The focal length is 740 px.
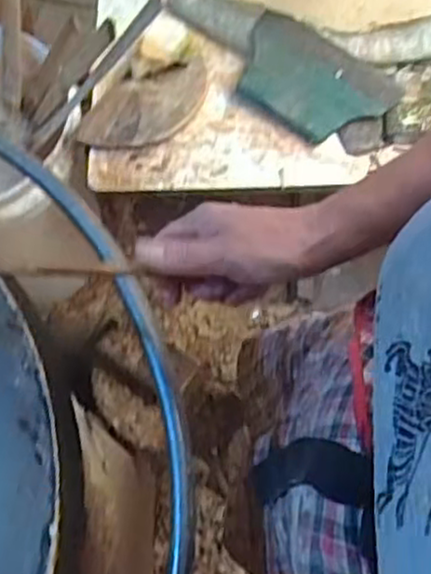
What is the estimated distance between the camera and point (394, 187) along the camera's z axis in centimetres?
45.7

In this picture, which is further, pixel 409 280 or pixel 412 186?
pixel 412 186

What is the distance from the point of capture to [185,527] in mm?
547

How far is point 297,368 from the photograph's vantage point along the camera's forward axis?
0.697 meters

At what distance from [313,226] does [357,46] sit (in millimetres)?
490

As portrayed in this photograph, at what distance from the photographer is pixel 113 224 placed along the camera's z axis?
3.861ft

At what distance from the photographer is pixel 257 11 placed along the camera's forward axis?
89.1 centimetres

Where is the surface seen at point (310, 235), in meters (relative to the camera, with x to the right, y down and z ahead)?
(0.061, -0.033, 0.465)

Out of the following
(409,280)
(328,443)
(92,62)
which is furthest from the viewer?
(92,62)

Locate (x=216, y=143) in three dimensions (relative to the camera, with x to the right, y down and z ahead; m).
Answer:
(0.002, -0.167, 0.859)

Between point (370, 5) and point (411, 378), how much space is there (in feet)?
2.386

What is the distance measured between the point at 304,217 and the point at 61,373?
79.8 cm

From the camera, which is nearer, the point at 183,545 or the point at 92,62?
the point at 183,545

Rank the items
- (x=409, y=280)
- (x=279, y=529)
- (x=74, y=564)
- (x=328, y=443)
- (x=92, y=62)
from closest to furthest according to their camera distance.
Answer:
(x=409, y=280) < (x=328, y=443) < (x=279, y=529) < (x=74, y=564) < (x=92, y=62)

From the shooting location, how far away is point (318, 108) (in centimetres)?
85.2

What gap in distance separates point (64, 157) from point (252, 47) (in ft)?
0.859

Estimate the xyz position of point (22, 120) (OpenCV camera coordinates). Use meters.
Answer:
(-0.251, -0.218, 0.973)

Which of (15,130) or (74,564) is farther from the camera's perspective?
(15,130)

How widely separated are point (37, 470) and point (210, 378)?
666 millimetres

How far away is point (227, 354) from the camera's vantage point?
119.9 cm

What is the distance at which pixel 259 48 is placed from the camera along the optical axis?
887 millimetres

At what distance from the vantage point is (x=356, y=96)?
0.857 m

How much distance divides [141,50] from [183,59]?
56 mm
